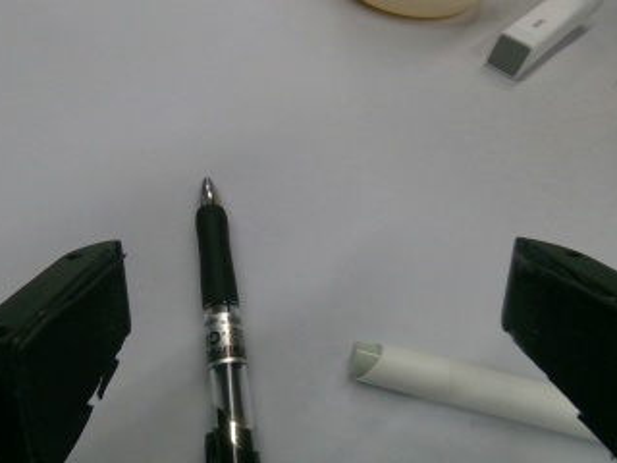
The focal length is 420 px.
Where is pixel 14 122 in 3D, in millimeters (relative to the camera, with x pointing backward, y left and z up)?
(-174, 131, 49)

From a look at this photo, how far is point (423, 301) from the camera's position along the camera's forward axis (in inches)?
5.95

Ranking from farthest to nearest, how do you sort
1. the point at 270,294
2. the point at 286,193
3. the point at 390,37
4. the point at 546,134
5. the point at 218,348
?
the point at 390,37 > the point at 546,134 > the point at 286,193 > the point at 270,294 > the point at 218,348

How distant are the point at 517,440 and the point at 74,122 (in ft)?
0.68

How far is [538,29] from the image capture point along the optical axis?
0.738 feet

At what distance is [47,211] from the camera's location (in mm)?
152

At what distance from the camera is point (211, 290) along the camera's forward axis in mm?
132

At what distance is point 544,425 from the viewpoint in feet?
0.42

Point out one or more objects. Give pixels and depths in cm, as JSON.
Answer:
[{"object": "black pen", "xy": [220, 309], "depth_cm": 12.9}, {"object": "long white tube", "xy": [461, 382], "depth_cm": 12.7}]

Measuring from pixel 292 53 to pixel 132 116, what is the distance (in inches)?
3.66

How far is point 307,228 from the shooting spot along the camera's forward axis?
0.532 ft

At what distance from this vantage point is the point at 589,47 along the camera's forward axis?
25.9 cm

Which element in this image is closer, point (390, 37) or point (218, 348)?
point (218, 348)

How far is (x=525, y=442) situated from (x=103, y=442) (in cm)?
12.3

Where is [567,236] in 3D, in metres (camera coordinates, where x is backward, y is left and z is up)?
(-0.176, -0.103, -0.002)

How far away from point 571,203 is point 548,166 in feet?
0.07

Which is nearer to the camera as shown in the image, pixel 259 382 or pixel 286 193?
pixel 259 382

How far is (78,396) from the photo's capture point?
67 mm
